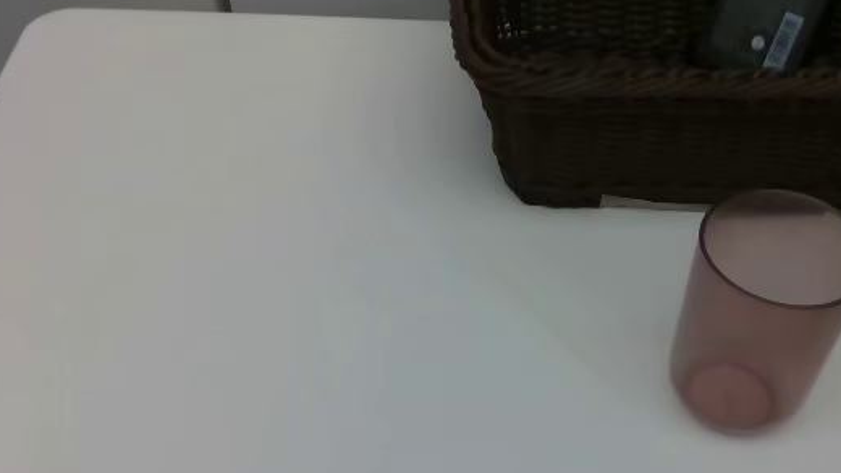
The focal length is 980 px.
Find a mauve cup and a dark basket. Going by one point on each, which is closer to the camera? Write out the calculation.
Mauve cup: at (780, 272), depth ≈ 42.4 cm
Dark basket: at (576, 38), depth ≈ 63.2 cm
Compare the depths: 42.4 < 63.2
Closer: mauve cup
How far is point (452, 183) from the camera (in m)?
0.55
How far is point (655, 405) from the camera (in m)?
0.46
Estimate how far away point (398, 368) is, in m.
0.46
